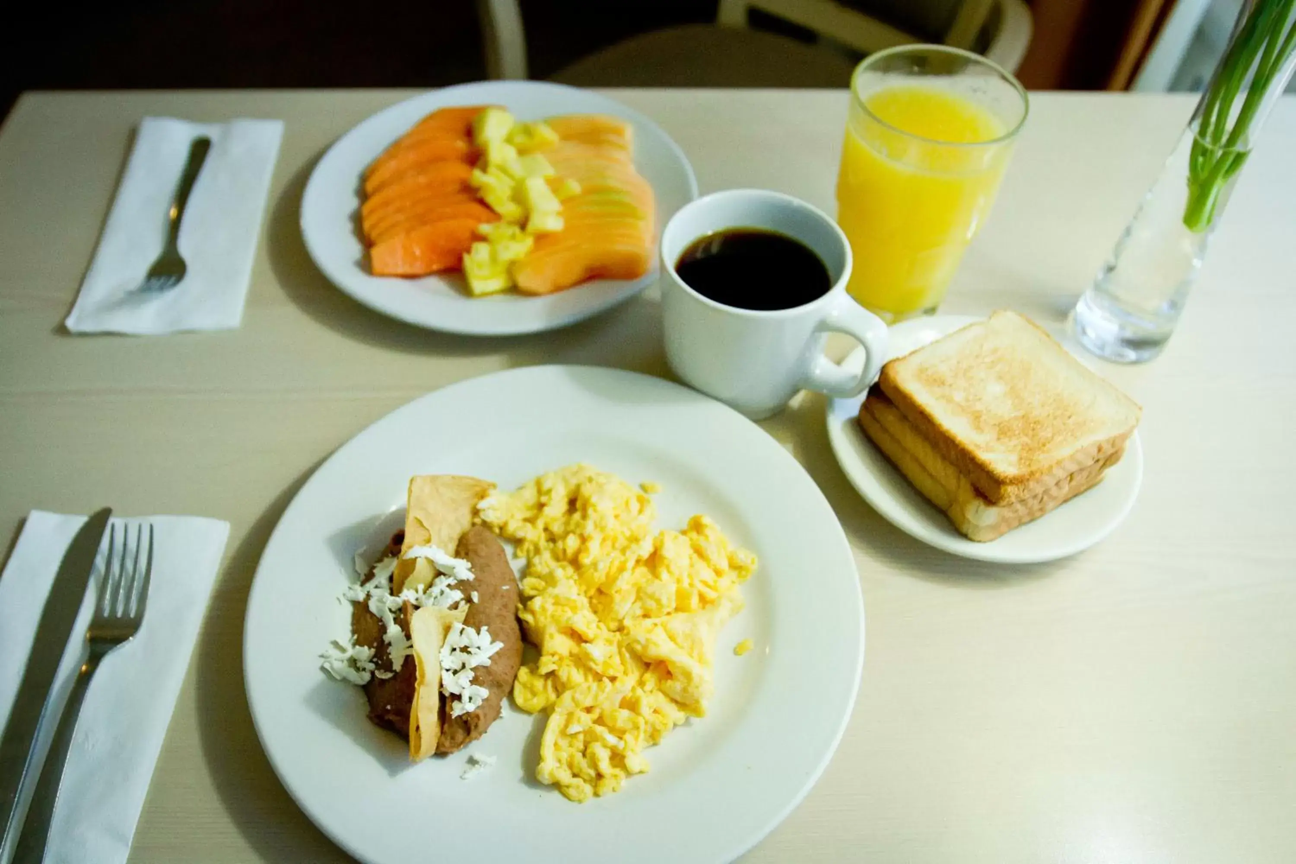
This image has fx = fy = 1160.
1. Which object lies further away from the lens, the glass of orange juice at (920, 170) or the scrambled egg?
the glass of orange juice
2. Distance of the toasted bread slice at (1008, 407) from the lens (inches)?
18.3 inches
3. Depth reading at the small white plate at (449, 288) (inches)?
20.8 inches
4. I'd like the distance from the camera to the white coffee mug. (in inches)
17.6 inches
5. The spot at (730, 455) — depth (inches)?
18.2 inches
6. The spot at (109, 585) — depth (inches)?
17.1 inches
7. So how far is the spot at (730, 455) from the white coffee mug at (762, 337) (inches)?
2.0 inches
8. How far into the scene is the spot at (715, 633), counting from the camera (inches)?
16.5 inches
